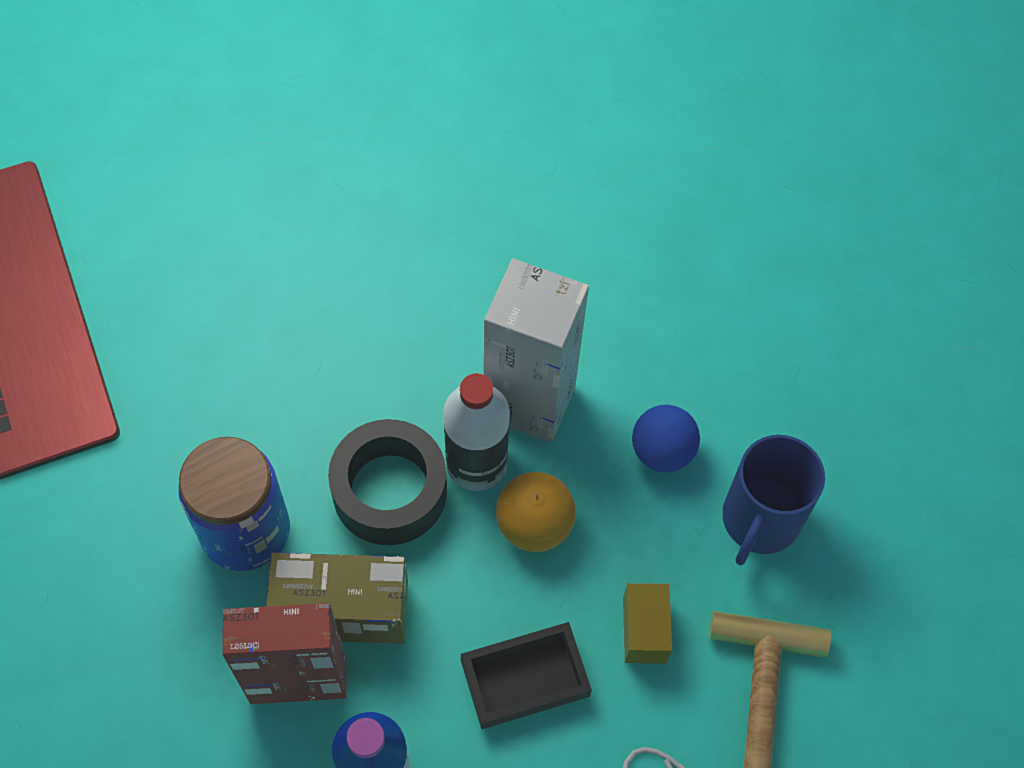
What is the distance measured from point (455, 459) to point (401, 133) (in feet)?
1.40

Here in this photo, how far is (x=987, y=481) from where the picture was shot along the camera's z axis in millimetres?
1516

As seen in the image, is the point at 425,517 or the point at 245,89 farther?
the point at 245,89

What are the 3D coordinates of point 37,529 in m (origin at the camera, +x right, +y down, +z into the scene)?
(-0.461, 0.141, 1.474)

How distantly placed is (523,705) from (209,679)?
29.4 cm

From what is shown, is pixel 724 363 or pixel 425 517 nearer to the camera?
pixel 425 517

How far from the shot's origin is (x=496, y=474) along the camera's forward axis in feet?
4.86

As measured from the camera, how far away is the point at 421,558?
1469 mm

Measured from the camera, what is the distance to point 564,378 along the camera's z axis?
1430 millimetres

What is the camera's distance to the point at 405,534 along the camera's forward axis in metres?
1.46

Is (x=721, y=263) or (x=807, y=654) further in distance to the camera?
(x=721, y=263)

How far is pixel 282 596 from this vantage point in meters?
1.37

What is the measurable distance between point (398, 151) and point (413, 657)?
569 mm

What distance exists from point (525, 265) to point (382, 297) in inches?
10.63

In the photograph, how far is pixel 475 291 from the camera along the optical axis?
159.7cm

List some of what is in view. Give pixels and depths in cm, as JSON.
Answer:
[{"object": "ball", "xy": [666, 438], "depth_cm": 145.9}]

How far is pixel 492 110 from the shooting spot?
5.567 ft

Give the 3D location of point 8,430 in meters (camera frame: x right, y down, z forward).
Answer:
(-0.499, 0.046, 1.505)
